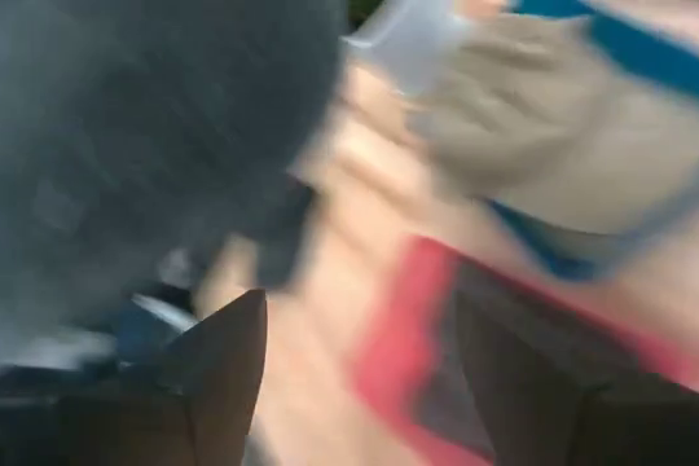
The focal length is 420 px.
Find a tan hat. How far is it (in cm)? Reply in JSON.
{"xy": [565, 140], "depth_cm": 33.1}
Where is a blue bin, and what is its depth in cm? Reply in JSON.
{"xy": [647, 53], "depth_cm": 33.9}
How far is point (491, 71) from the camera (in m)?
0.36
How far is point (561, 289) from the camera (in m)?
0.39
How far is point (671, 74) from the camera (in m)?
0.33
